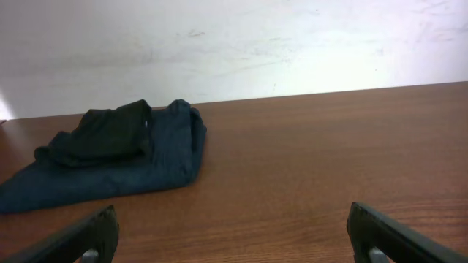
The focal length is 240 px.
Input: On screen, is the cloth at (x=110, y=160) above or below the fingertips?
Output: The cloth at (x=110, y=160) appears above the fingertips in the image.
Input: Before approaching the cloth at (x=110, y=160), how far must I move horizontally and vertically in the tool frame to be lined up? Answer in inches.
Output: Move the gripper 7.2 inches left and 4.6 inches down.
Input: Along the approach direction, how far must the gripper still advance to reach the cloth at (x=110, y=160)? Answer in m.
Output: That'd be 0.221 meters.
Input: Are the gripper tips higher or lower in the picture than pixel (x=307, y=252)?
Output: The gripper tips are higher in the picture.
